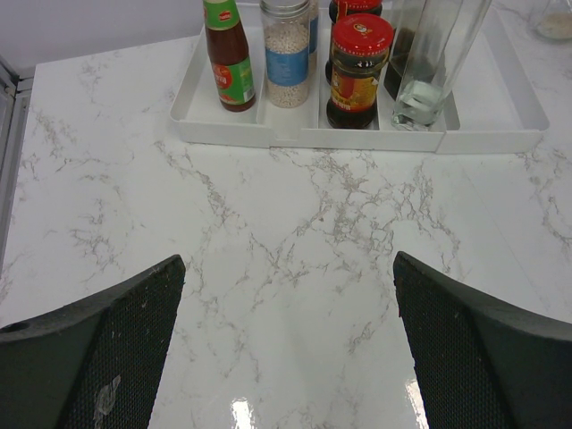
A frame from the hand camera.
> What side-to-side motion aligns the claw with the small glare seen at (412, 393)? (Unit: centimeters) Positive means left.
-11.9
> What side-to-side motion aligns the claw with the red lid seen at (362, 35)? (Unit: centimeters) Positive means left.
-7.9
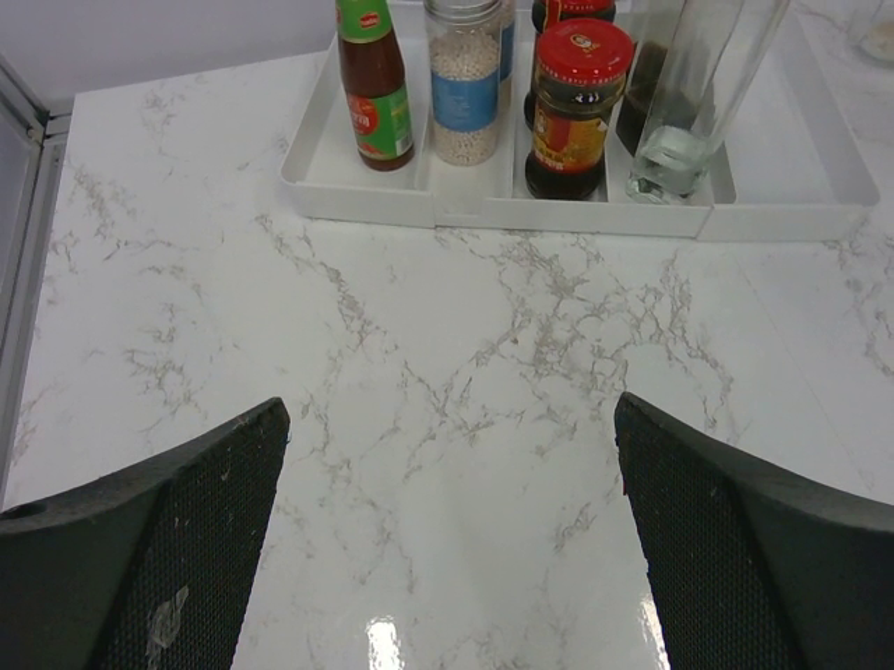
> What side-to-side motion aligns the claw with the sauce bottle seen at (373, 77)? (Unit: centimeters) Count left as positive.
6.2
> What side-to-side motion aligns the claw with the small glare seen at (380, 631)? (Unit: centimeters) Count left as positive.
4.4
